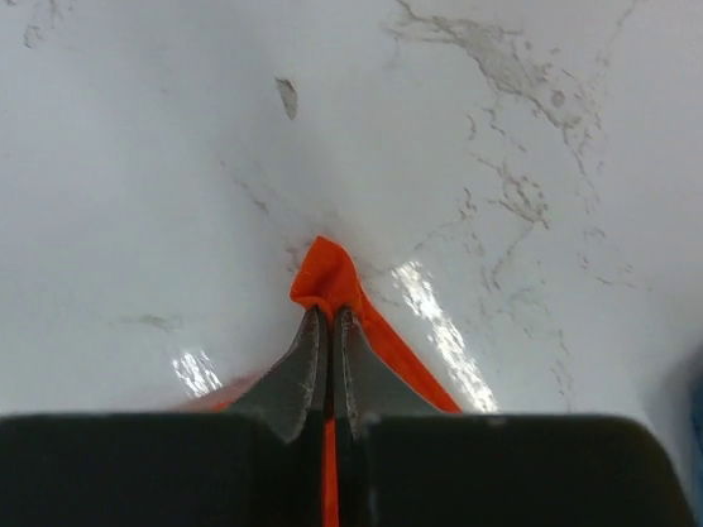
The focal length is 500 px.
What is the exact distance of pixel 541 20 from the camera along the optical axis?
0.146 metres

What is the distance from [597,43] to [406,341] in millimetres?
108

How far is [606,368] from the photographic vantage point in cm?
16.3

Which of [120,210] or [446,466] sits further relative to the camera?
[120,210]

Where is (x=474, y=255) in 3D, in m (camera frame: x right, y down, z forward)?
(0.038, -0.002, 0.155)

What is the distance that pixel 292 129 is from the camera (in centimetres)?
14.6

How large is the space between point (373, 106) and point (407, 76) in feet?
0.044

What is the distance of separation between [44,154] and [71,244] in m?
0.028

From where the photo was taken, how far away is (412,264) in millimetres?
154

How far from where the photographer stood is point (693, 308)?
16.2cm

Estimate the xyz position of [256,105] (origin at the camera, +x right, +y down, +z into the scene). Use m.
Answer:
(-0.028, -0.047, 0.145)

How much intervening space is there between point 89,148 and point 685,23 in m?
0.183

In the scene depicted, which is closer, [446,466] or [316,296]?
[446,466]

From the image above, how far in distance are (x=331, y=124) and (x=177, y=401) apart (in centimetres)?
9.9

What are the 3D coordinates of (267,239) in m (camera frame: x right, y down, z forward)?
(-0.026, -0.007, 0.150)

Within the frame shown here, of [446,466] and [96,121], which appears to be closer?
[446,466]

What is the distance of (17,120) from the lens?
14.1 cm

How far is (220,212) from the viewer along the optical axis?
14.9 cm

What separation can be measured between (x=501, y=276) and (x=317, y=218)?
0.198 ft

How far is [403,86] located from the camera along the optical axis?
5.76 inches

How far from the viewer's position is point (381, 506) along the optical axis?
3.2cm
